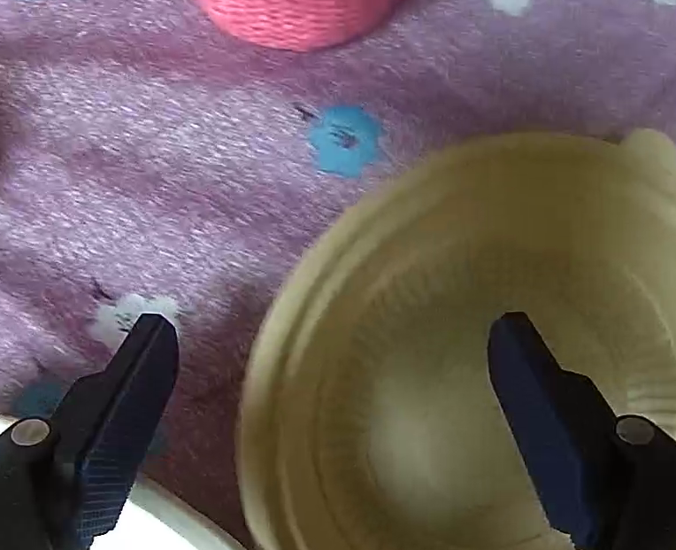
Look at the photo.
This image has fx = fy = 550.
1. Can you measure the beige ribbed bowl at (418, 431) to the surface at (278, 190)? A rough figure will do. Spell it out.
eighty-two millimetres
2. Next: the surface at (600, 223) or the purple flowered cloth at (200, 147), which is closer to the camera?
the surface at (600, 223)
3. How far is the surface at (41, 9) located from the purple flowered cloth at (200, 147)? A rough figure will do. Spell it out.
ninety-one millimetres
4. Checking: how far is the surface at (397, 357) from the surface at (600, 223)? A rough figure will do. Spell it out.
sixty-six millimetres
